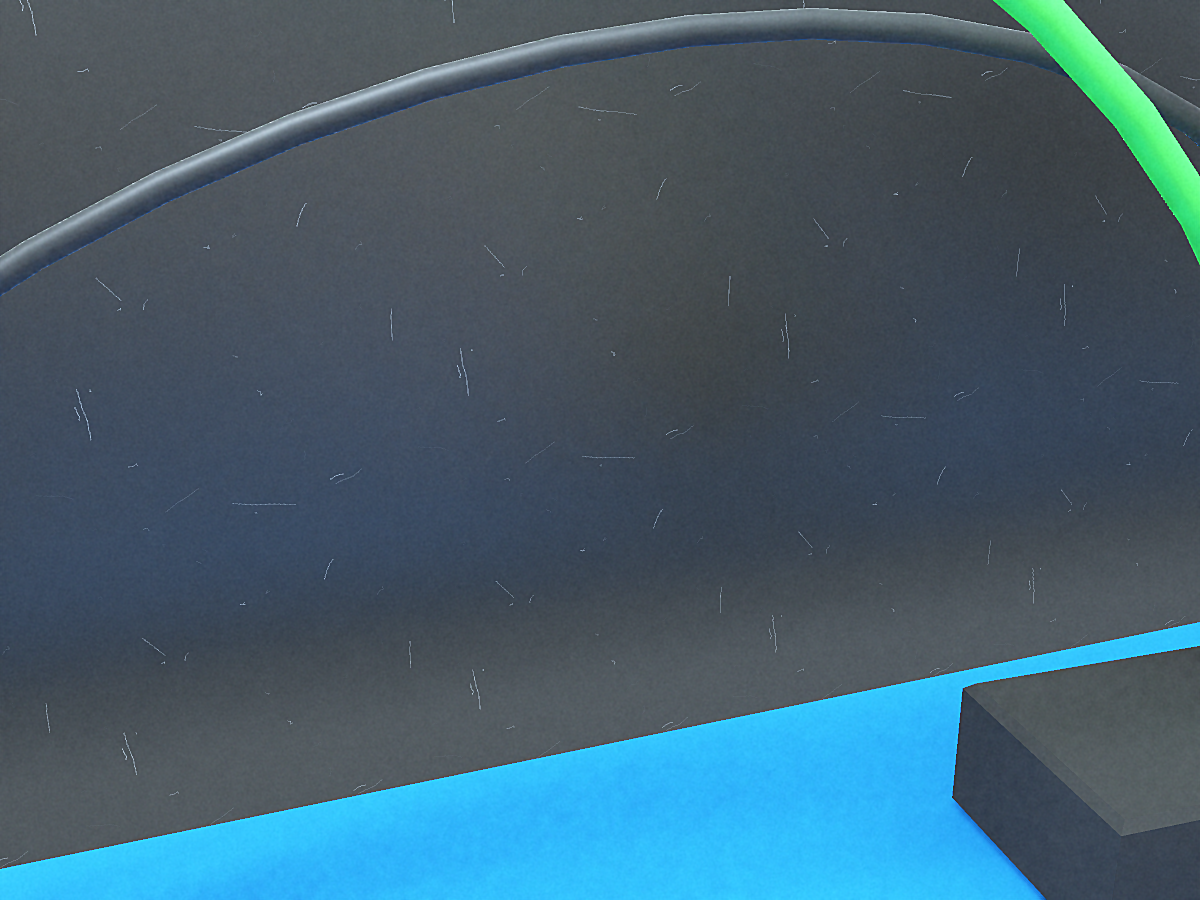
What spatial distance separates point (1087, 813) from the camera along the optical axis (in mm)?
282

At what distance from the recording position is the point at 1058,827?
29.3cm

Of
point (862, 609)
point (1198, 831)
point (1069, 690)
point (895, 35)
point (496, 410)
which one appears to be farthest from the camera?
point (862, 609)

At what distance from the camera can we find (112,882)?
310 mm

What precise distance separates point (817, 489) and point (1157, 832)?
0.551 ft

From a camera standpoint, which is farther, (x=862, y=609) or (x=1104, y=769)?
(x=862, y=609)

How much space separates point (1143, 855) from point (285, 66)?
0.819 ft

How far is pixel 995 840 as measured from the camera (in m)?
0.317

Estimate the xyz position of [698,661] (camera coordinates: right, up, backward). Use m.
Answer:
(0.029, -0.063, -0.431)

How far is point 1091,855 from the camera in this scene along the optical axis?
11.12 inches

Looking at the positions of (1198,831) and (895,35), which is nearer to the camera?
(895,35)

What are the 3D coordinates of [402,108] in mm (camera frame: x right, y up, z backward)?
(-31, 53, -225)

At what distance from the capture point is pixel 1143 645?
0.408 meters

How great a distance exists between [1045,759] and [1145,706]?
1.29 inches

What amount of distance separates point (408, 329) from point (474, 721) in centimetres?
11.8

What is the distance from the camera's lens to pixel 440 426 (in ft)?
1.235

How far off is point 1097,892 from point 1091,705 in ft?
0.148

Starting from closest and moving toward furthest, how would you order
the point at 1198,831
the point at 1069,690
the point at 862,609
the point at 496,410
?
the point at 1198,831, the point at 1069,690, the point at 496,410, the point at 862,609

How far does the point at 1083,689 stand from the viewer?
32.0 cm

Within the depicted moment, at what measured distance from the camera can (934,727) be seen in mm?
367

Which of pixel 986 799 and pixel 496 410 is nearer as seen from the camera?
pixel 986 799

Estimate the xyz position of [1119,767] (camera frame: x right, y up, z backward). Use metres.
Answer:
(0.105, -0.064, -0.290)
